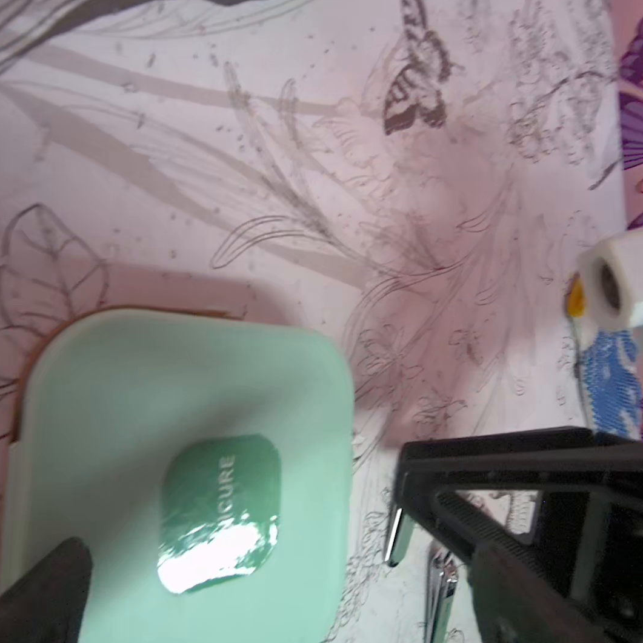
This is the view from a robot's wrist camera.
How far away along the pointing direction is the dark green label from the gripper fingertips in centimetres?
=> 2.3
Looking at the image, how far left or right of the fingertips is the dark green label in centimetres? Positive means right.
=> -1.9
